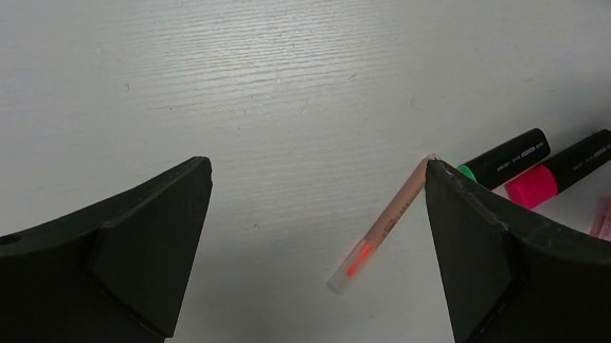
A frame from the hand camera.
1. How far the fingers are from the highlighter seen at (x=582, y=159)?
About 27.2 centimeters.
